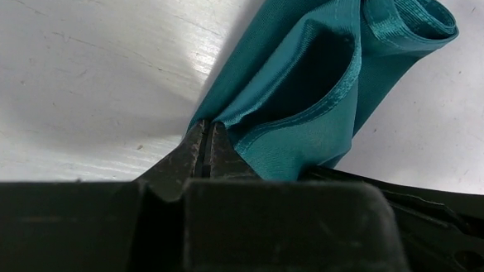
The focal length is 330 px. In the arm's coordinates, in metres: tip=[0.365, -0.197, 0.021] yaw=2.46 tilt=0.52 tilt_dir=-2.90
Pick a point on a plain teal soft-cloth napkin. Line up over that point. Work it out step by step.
Plain teal soft-cloth napkin: pixel (342, 24)
Where the gripper would land: (207, 124)
Error right in the picture ≈ 0.048 m
Error up in the picture ≈ 0.050 m
Picture right, in the arm's axes = (cos(yaw), sin(yaw)) = (cos(2.46), sin(2.46)) = (-0.777, 0.630)
Picture up, in the arm's axes = (-sin(yaw), cos(yaw)) = (-0.630, -0.777)
Move = error right × picture right + error up × picture up = 0.048 × (-0.777, 0.630) + 0.050 × (-0.630, -0.777) = (-0.069, -0.009) m
Target = tip + move = (0.365, -0.197) + (-0.069, -0.009) = (0.296, -0.206) m
Length of the move = √((-0.069)² + (-0.009)²) = 0.070 m
Lined up before the move (within 0.02 m)? 0.070 ≥ 0.02, so no
